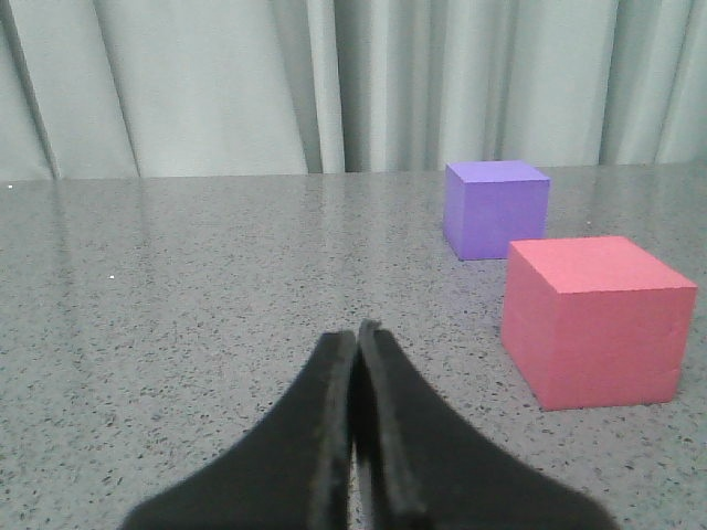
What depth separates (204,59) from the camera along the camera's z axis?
59.8 centimetres

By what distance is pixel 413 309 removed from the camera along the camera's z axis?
0.330 meters

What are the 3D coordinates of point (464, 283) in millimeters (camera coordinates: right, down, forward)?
(74, 29, 363)

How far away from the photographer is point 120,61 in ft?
1.962

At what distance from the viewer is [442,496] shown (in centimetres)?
6.1

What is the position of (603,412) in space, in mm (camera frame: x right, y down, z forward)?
(110, 76, 241)

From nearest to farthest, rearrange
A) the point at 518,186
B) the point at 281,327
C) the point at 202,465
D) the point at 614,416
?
the point at 202,465 → the point at 614,416 → the point at 281,327 → the point at 518,186

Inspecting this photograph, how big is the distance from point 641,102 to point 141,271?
0.573 metres

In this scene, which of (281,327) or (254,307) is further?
(254,307)

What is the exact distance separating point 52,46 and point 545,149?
1.847 feet

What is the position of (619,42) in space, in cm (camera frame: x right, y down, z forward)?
(30.4, -22.7, 62.7)

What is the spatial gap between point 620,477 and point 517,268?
0.099 m

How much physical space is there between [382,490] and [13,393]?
25.6 centimetres

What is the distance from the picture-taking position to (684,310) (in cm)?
22.9

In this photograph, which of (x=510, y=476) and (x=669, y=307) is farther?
(x=669, y=307)

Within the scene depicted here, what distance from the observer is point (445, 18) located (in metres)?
0.612

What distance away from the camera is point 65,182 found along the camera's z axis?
2.039 feet

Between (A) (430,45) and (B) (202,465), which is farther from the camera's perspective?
(A) (430,45)

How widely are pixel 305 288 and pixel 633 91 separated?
0.498 m

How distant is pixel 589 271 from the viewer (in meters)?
0.240

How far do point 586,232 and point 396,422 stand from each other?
415 millimetres

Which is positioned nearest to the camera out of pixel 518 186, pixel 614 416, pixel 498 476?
pixel 498 476

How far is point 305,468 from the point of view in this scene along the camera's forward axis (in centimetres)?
6.6
